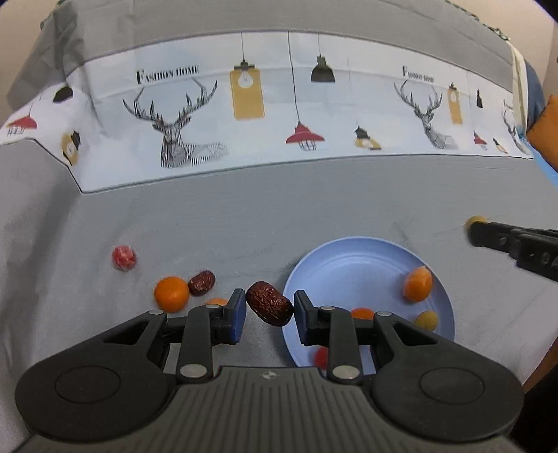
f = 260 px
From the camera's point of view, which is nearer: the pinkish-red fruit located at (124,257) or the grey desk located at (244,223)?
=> The pinkish-red fruit.
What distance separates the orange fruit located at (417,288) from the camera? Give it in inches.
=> 10.0 in.
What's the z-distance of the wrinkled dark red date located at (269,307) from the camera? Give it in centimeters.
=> 14.4 cm.
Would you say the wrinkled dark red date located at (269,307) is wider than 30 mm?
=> No.
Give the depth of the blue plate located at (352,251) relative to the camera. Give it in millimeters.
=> 303 mm.
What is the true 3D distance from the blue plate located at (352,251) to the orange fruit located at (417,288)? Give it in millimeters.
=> 91 mm.
